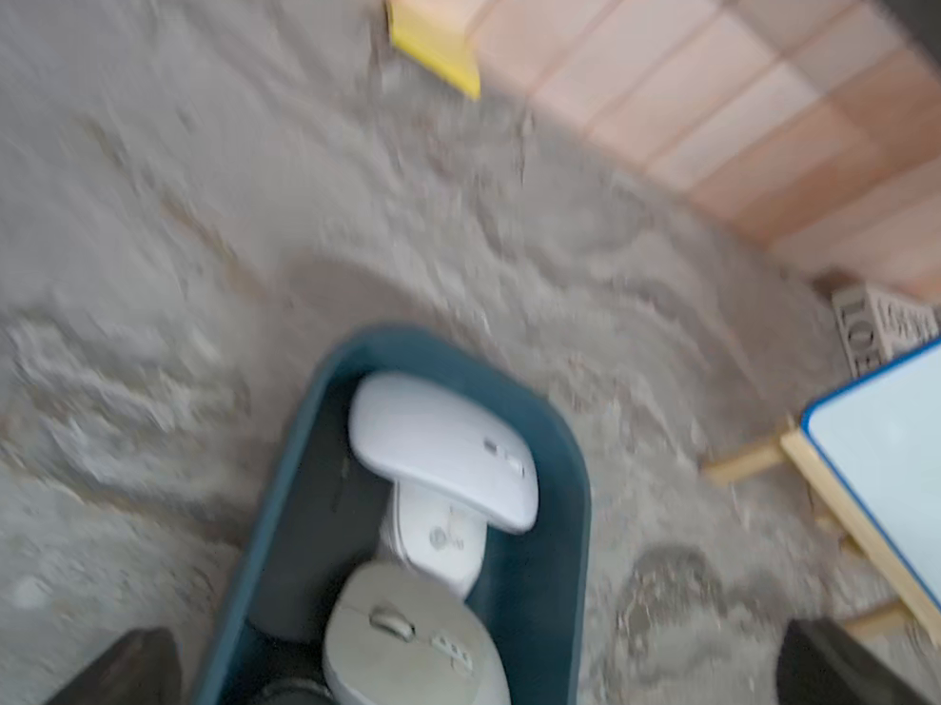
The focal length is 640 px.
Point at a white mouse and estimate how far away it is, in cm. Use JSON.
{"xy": [428, 439], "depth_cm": 31.2}
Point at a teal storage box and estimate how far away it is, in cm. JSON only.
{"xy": [529, 589], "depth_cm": 33.8}
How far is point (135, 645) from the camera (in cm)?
8.4
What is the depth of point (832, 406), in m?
0.435
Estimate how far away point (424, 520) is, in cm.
31.7
